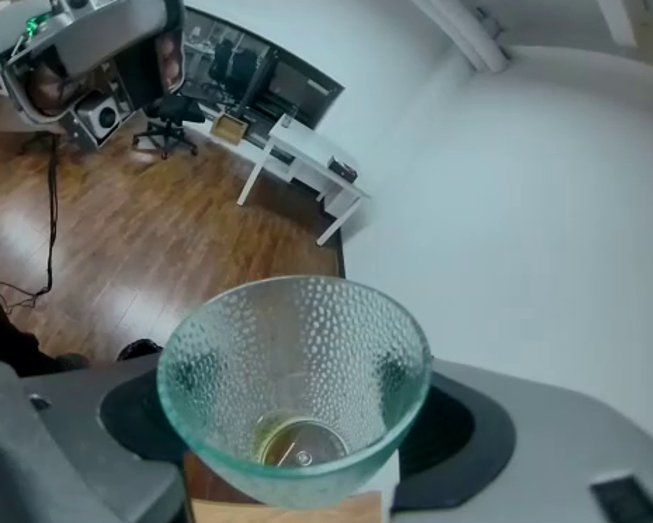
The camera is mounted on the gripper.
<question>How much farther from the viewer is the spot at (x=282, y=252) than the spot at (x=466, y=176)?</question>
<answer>52.3 centimetres</answer>
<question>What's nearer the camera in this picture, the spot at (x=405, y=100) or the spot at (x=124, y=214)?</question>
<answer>The spot at (x=124, y=214)</answer>
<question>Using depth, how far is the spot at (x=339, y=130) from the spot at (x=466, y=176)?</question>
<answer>145.9 centimetres</answer>
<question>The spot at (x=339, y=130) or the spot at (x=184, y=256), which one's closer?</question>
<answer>The spot at (x=184, y=256)</answer>
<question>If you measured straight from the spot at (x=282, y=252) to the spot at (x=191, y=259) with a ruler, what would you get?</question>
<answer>72.6 centimetres</answer>
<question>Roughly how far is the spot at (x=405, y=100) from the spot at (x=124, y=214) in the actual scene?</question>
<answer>267.1 centimetres</answer>
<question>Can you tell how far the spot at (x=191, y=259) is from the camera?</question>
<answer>117.8 centimetres</answer>
